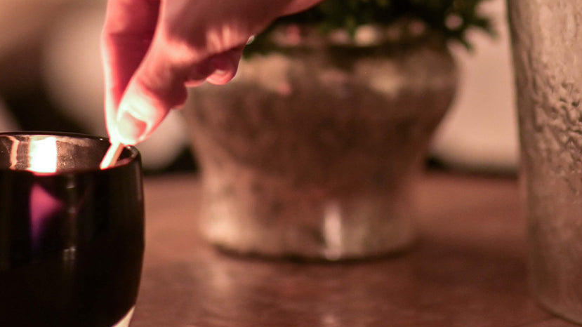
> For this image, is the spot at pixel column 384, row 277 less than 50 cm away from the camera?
no
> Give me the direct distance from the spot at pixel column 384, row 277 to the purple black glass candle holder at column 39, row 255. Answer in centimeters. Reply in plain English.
A straight line from the spot at pixel column 384, row 277 to the purple black glass candle holder at column 39, row 255 would be 22.6 cm long.
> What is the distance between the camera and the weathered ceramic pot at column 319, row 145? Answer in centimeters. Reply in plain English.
The weathered ceramic pot at column 319, row 145 has a depth from the camera of 82.1 cm.
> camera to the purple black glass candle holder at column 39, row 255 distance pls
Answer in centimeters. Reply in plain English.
Seen from the camera, the purple black glass candle holder at column 39, row 255 lies at a depth of 63.3 cm.
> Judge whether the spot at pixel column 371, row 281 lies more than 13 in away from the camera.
yes
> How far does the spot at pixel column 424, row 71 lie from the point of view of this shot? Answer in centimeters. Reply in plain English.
Measured from the camera, the spot at pixel column 424, row 71 is 83.2 cm away.
